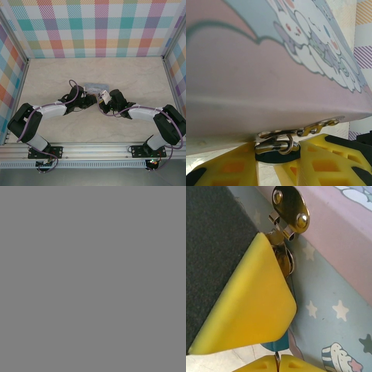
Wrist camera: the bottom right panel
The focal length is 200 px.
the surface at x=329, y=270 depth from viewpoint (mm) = 69
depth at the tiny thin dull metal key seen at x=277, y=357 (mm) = 86
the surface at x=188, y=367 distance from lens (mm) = 165
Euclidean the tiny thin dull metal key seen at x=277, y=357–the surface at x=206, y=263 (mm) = 57
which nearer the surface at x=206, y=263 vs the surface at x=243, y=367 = surface at x=206, y=263
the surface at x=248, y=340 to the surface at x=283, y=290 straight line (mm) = 19
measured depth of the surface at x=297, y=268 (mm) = 81
